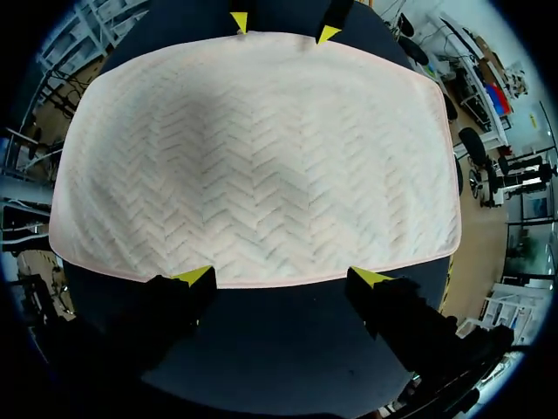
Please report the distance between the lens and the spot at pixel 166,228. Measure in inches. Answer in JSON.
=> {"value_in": 6.4}
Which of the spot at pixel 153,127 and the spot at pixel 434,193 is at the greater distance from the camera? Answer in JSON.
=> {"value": "spot at pixel 434,193"}
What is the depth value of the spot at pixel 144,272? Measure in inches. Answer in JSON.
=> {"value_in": 6.0}
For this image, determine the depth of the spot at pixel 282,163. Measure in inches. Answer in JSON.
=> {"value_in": 7.3}
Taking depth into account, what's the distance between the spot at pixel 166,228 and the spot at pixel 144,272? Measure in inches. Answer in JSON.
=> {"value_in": 2.4}
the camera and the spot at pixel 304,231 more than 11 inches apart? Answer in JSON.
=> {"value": false}
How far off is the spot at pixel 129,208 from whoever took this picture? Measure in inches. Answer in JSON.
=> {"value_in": 6.2}
